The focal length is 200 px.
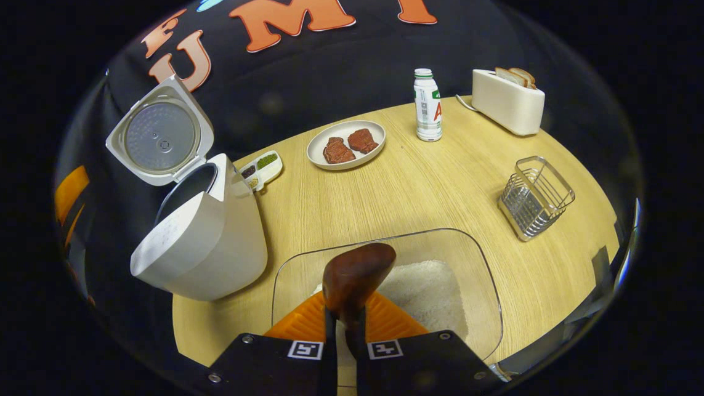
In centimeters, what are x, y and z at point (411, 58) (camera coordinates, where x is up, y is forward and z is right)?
(54.4, 49.2, 21.0)

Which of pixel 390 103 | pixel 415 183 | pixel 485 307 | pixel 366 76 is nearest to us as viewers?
pixel 485 307

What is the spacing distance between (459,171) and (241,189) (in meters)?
0.43

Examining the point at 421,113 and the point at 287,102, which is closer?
the point at 421,113

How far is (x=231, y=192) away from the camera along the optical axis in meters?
0.27

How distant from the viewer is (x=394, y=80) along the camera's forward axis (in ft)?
1.85

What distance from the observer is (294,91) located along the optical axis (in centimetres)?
56.0

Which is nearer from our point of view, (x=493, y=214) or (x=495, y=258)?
(x=495, y=258)

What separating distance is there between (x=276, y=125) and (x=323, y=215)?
513 millimetres

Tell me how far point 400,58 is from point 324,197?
59.0cm

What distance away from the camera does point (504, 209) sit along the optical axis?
249 mm

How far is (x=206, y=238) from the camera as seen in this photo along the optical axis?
183mm

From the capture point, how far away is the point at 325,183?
1.381 ft

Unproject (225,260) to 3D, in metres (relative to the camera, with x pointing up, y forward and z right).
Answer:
(-0.095, 0.211, -0.169)

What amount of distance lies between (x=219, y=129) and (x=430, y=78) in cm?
73.9

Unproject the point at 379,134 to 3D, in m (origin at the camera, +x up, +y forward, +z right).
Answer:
(0.183, 0.475, 0.072)

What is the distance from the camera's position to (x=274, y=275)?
294 mm

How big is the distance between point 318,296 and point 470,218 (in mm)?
268

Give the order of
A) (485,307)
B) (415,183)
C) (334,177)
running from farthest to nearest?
(334,177), (415,183), (485,307)

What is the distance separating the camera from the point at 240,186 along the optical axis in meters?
0.33

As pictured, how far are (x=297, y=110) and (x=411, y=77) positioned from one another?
43.2 cm

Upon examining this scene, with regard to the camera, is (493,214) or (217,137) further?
(217,137)

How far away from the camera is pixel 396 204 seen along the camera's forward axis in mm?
334
